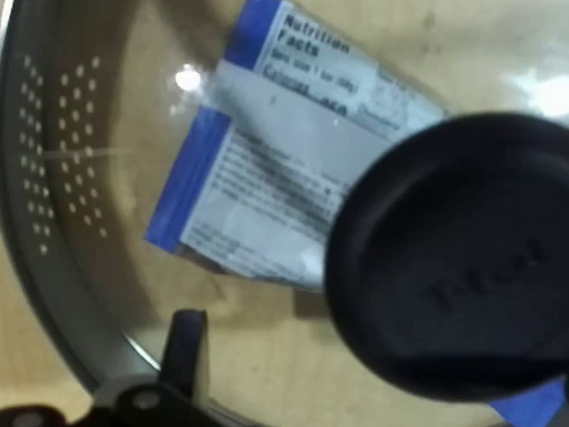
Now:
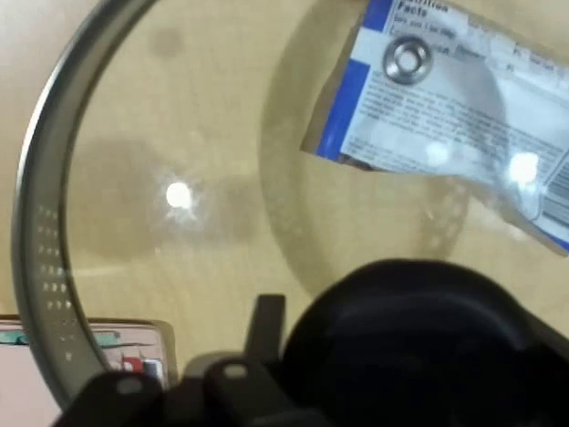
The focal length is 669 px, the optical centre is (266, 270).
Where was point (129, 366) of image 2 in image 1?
out of view
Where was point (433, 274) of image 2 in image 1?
moved
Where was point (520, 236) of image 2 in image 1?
hidden
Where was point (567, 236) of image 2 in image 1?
hidden
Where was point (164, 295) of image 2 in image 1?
out of view
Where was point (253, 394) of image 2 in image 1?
on the gripper
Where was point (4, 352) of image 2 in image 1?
out of view
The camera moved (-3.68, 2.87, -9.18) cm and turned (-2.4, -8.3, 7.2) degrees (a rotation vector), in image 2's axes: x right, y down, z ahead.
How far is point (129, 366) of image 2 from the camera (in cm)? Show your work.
In image 1: out of view, so can't triangulate
Estimated depth ~ 33.4 cm
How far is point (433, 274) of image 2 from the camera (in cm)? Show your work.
In image 1: it moved, so can't triangulate
Estimated depth ~ 13.6 cm
